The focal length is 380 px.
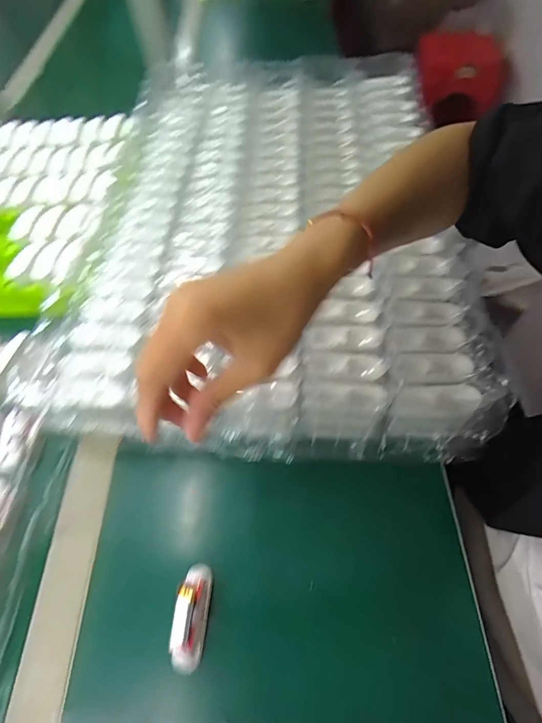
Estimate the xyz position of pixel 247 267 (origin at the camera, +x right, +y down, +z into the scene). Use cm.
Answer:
(-1.3, -5.1, 21.5)

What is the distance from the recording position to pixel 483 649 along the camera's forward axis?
26.1 cm

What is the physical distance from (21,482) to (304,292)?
313 millimetres

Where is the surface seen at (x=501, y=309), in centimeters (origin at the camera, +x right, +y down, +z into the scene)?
(65.1, -14.3, 110.5)

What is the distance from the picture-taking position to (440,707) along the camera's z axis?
243mm

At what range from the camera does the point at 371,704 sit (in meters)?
0.245

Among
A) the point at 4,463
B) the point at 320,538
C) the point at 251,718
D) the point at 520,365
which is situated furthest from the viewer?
the point at 520,365

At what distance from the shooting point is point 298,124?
0.544 m

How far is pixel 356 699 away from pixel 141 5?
91.0 cm

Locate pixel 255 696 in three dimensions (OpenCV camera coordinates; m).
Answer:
(-0.010, 0.232, 0.252)

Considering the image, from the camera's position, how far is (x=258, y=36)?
1039 millimetres

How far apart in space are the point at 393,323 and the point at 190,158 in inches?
14.75

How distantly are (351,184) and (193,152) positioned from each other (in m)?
0.225

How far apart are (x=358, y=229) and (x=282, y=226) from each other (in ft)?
0.709

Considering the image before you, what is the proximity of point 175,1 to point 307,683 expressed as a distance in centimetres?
173.1

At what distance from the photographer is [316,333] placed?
1.172 ft

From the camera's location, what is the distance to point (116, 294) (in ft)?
1.292

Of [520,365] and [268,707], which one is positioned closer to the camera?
[268,707]

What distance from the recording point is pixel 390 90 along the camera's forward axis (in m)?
0.563

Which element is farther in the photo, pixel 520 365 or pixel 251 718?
pixel 520 365

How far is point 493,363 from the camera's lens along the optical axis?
0.306 meters

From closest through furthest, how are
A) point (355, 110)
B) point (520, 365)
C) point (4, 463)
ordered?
point (4, 463)
point (355, 110)
point (520, 365)

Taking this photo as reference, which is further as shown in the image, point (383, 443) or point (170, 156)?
point (170, 156)
